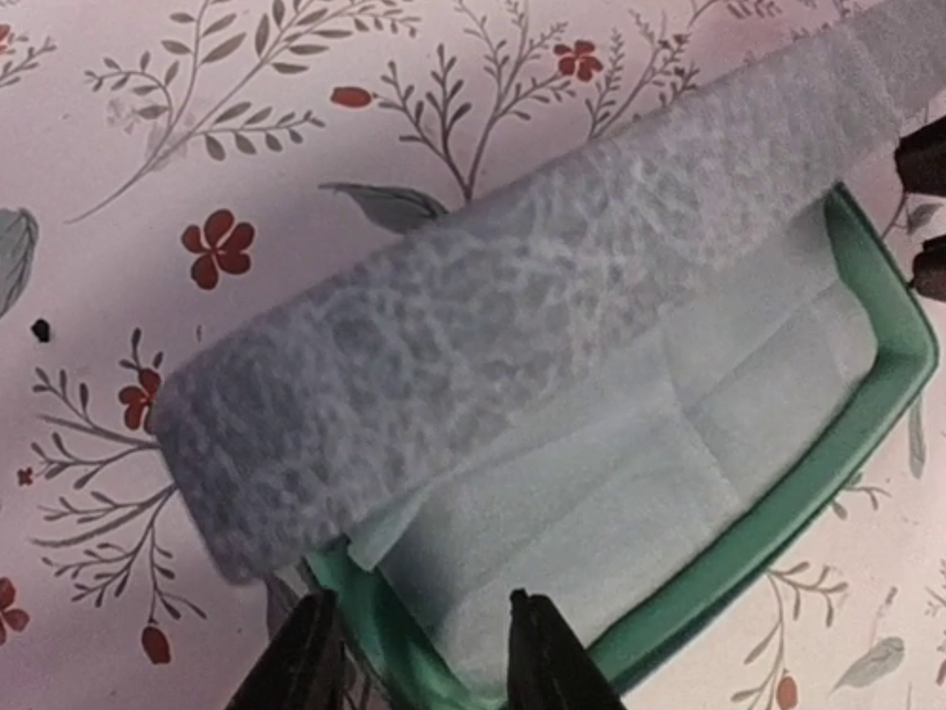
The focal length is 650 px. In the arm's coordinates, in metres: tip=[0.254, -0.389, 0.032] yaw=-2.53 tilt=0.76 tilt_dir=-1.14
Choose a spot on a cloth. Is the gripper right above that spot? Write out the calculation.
Cloth: pixel (356, 390)
Spot straight below the gripper: (407, 600)
Gap right in the image ≈ -0.015 m
Gap up in the image ≈ 0.029 m
Image right, in the arm's axes = (cos(yaw), sin(yaw)) = (cos(-2.53), sin(-2.53)) = (-0.819, -0.574)
Image up, in the arm's axes = (-sin(yaw), cos(yaw)) = (0.574, -0.819)
Move = gap right × image right + gap up × image up = -0.015 × (-0.819, -0.574) + 0.029 × (0.574, -0.819) = (0.029, -0.015) m
New position = tip + move = (0.254, -0.389) + (0.029, -0.015) = (0.283, -0.404) m
Length of the move = √(0.029² + (-0.015)²) = 0.033 m
Lined up (within 0.02 m)? 0.033 ≥ 0.02, so no
